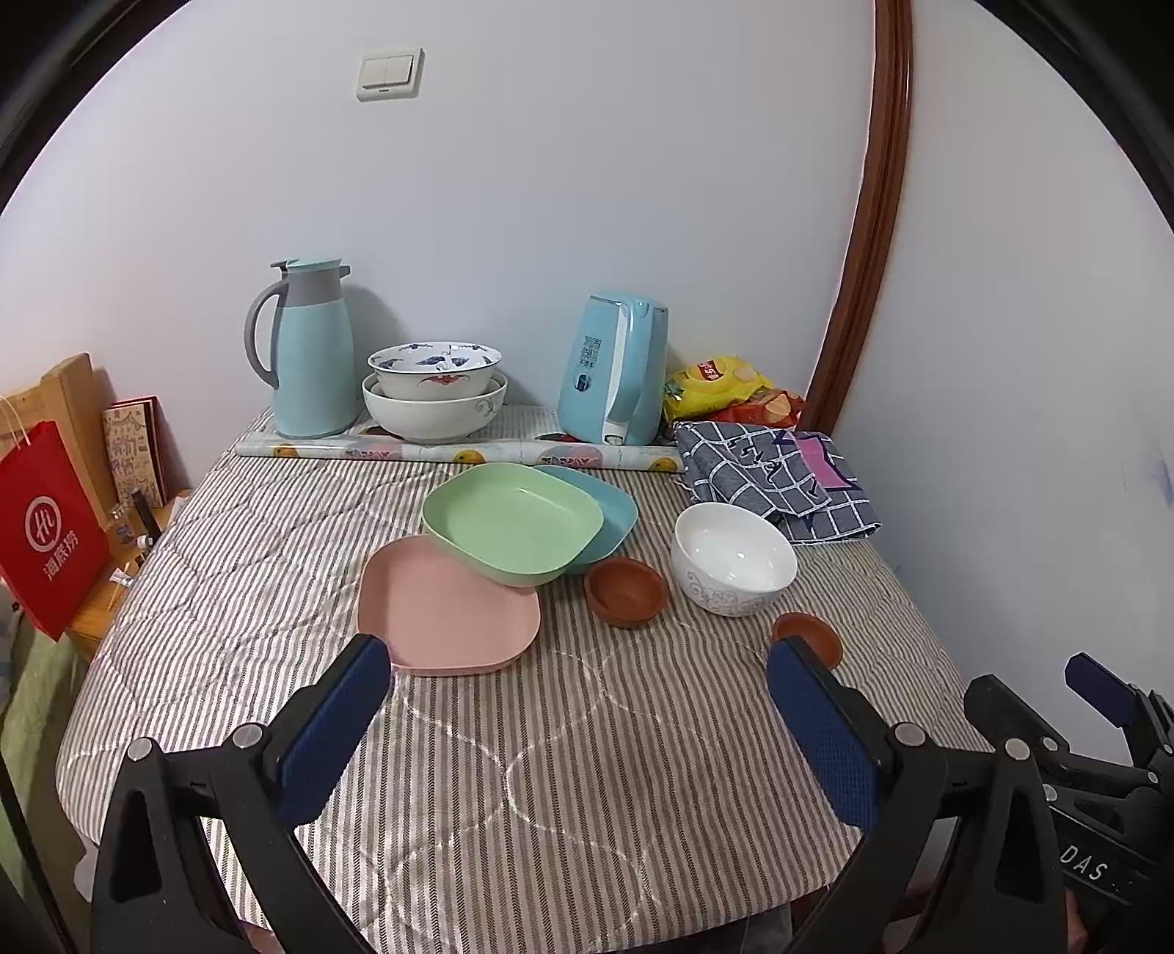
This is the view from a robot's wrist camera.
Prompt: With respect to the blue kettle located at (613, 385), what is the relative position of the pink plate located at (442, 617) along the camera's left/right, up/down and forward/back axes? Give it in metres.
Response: left by 0.154 meters, down by 0.242 meters, back by 0.198 meters

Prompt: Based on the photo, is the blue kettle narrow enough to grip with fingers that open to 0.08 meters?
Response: no

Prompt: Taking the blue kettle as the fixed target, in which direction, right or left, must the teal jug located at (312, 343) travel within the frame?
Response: right

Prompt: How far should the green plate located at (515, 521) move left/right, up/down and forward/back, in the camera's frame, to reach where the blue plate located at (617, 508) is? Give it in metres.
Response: right by 0.099 meters, up by 0.012 meters, forward by 0.067 meters

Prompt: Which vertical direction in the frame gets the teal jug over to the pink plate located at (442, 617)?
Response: down

